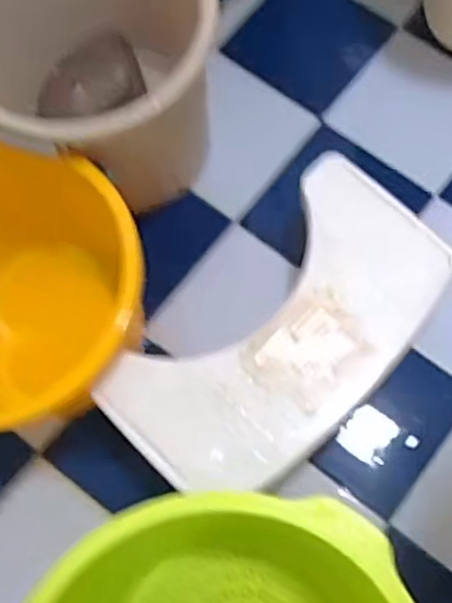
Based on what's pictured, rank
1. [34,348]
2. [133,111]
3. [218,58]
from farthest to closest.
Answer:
[218,58] > [34,348] > [133,111]

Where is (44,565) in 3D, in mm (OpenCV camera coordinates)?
(-217, 321, 846)

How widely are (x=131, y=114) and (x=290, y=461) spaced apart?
1.300 ft

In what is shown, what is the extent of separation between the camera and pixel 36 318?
3.050 ft

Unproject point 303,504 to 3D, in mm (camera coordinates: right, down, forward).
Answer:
(70, 180, 601)

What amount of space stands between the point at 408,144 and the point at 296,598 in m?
0.67

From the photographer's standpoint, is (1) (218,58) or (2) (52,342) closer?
(2) (52,342)

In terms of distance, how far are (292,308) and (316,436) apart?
14.8cm

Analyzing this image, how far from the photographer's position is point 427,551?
821 millimetres

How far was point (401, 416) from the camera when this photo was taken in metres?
0.88

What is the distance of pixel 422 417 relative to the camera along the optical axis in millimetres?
880

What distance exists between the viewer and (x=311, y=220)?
79.5 cm

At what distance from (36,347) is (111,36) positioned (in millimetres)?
443

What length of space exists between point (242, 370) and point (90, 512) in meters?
0.29

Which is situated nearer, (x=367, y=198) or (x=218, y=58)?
(x=367, y=198)

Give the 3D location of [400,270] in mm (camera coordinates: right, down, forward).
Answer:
(198, -34, 764)

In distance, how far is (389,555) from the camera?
590mm

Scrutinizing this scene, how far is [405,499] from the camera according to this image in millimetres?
845

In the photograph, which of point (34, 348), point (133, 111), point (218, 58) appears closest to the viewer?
point (133, 111)

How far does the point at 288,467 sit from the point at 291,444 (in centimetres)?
2.3

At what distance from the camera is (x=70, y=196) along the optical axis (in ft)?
2.93

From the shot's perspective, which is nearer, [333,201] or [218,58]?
[333,201]

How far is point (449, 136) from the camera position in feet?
3.40
